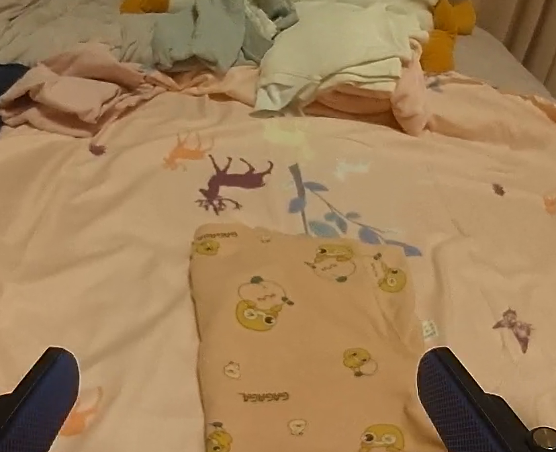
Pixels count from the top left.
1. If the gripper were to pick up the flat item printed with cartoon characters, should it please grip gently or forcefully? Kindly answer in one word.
Gently
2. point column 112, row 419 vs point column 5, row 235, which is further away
point column 5, row 235
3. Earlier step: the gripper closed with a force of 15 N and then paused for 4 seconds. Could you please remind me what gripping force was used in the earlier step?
15 N
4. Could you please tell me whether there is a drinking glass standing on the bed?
No, there isn't.
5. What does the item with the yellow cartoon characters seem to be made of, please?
Soft fabric
